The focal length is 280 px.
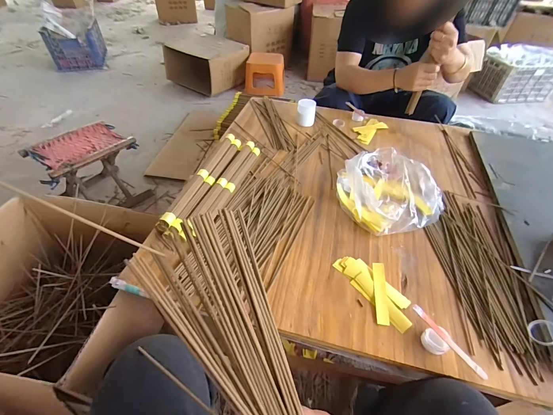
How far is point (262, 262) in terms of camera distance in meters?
0.53

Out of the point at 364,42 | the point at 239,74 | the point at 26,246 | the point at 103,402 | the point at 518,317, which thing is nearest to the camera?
the point at 103,402

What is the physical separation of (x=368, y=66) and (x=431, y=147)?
0.43 meters

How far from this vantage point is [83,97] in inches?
72.54

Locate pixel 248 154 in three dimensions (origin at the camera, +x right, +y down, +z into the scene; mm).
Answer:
(-72, -137, 738)

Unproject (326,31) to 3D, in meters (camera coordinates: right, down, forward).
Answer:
(0.336, -1.182, 1.905)

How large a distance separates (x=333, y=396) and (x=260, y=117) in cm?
82.7

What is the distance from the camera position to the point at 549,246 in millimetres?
557

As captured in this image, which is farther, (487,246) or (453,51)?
(453,51)

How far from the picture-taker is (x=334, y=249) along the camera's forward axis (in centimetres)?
56.4

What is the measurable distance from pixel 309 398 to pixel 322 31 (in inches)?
81.38

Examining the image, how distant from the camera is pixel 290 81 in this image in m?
2.14

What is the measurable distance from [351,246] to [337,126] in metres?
0.46

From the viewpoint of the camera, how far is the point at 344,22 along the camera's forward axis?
97.2cm

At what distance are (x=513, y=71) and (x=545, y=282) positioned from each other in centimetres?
194.1

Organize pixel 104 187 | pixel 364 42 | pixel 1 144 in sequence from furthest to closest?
pixel 1 144 → pixel 104 187 → pixel 364 42

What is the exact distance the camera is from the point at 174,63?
1916 mm

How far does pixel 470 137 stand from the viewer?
841 millimetres

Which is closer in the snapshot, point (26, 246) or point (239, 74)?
point (26, 246)

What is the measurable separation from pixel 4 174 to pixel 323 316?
158.8cm

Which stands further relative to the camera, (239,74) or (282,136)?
(239,74)

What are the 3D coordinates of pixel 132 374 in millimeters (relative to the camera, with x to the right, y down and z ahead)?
(-197, 227, 387)

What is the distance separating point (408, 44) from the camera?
1013 mm
